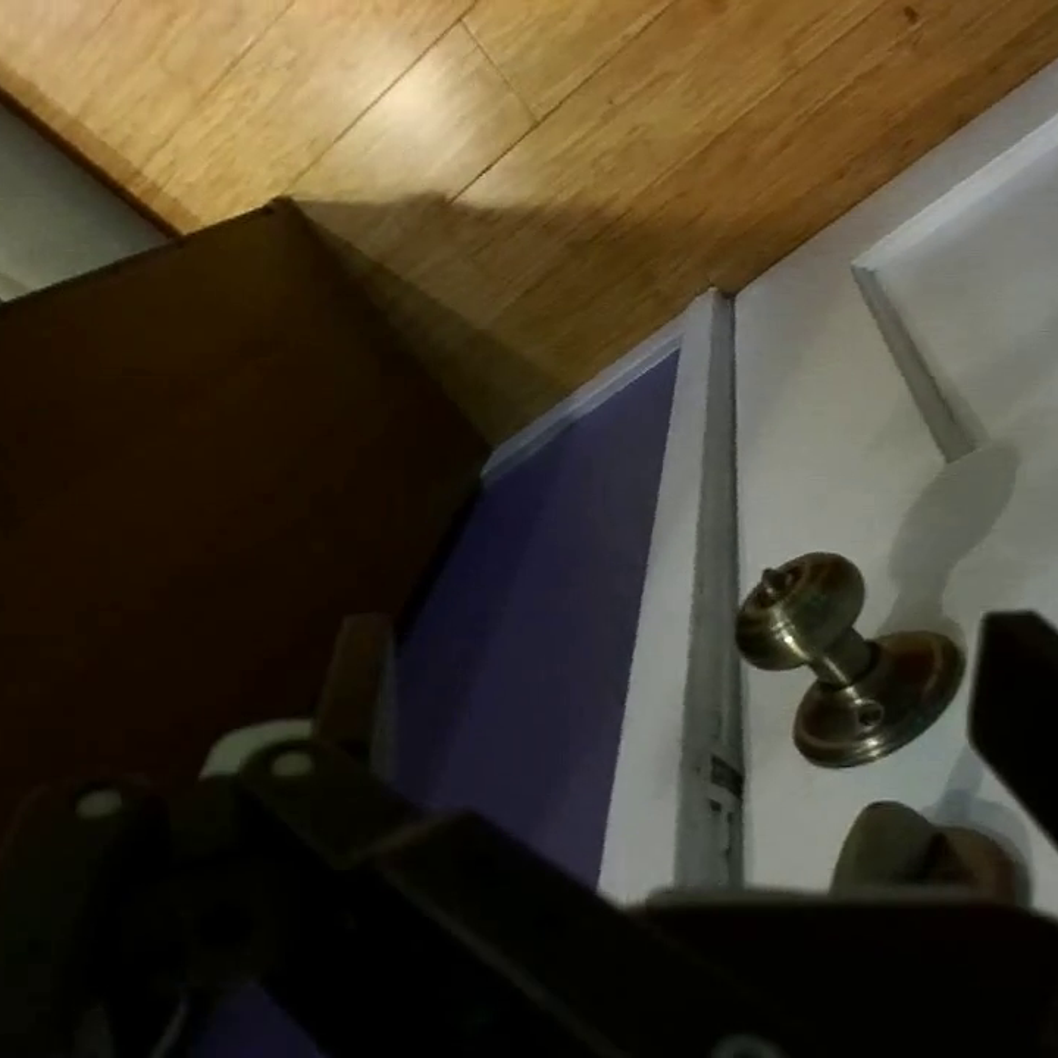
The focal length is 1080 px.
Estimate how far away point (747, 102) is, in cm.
109.1
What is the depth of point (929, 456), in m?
0.53
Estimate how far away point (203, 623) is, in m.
0.77
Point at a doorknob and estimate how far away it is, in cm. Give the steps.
Pixel: (876, 700)
Opposite edges: (748, 597), (921, 733)
Size in pixels = √((921 − 748)² + (733 − 597)²) = 220 px
Physical size ≈ 7.4 cm
Distance = focal length × physical size ÷ size in pixels = 1080 × 7.4 ÷ 220 = 36.3 cm
